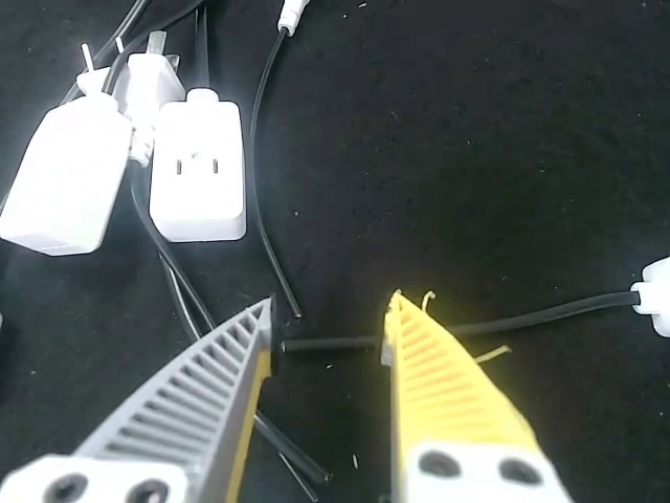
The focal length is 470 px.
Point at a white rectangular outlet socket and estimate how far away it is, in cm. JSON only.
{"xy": [199, 169], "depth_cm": 16.3}
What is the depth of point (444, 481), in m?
0.074
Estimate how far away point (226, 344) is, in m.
0.111
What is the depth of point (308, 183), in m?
0.193
